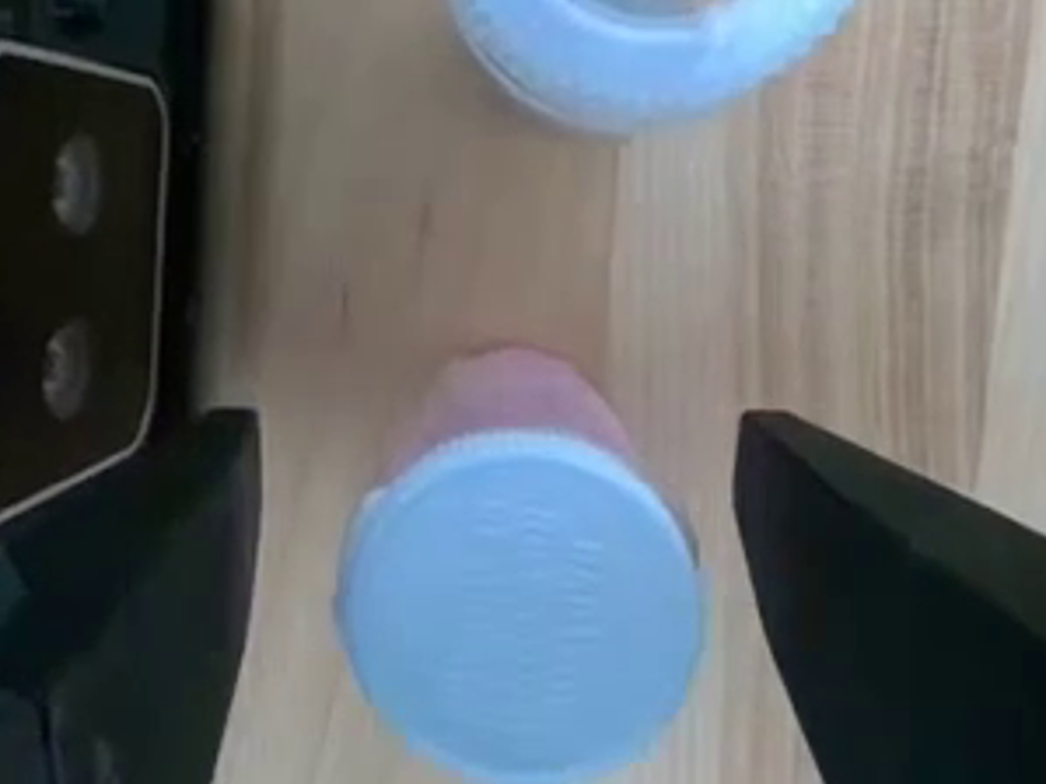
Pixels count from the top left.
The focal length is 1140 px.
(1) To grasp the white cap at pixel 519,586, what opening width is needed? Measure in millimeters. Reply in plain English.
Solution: For the white cap at pixel 519,586, the width is 25 millimetres.
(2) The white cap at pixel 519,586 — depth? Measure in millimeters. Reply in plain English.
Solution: The z-distance from the camera to the white cap at pixel 519,586 is 80 millimetres.
